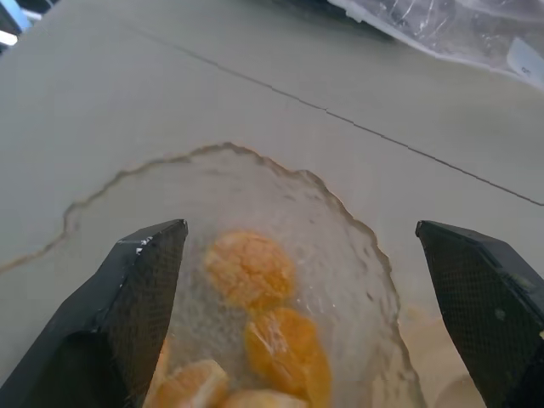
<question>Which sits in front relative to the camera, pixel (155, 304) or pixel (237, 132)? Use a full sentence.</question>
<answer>Comparing pixel (155, 304) and pixel (237, 132), the smaller distance from the camera belongs to pixel (155, 304).</answer>
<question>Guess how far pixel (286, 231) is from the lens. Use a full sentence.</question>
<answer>Pixel (286, 231) lies at roughly 0.214 m from the camera.</answer>
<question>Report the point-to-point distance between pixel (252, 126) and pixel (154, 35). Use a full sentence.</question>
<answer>The estimated distance from pixel (154, 35) to pixel (252, 126) is 0.134 m.</answer>
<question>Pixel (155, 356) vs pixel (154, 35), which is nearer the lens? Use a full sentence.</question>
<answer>In the depth comparison of pixel (155, 356) and pixel (154, 35), the closer one is pixel (155, 356).</answer>
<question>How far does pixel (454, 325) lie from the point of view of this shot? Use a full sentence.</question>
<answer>The estimated depth of pixel (454, 325) from the camera is 0.081 m.</answer>
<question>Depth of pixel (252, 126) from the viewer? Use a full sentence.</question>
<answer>The estimated depth of pixel (252, 126) from the camera is 0.264 m.</answer>
